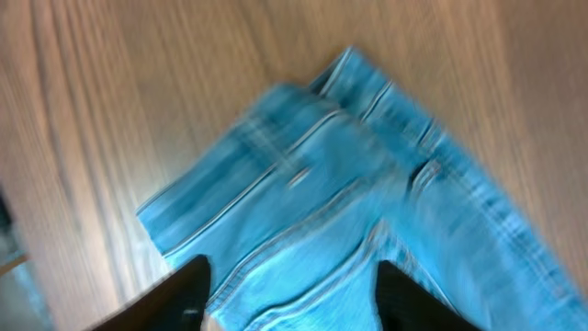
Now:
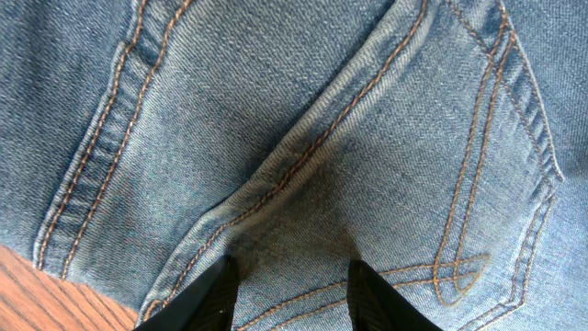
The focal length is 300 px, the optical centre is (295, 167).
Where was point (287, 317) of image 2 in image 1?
out of view
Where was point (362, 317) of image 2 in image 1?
on the gripper
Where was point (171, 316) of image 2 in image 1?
on the gripper
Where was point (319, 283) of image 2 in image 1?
out of view
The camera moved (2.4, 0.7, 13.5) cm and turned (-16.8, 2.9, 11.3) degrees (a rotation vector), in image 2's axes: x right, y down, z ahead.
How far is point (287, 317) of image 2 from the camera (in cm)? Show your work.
Match in image 1: out of view, so can't triangulate
Depth: about 10.6 cm
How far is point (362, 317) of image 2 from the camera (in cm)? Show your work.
Match in image 1: it moves with the camera, so can't triangulate
Depth: about 7.8 cm
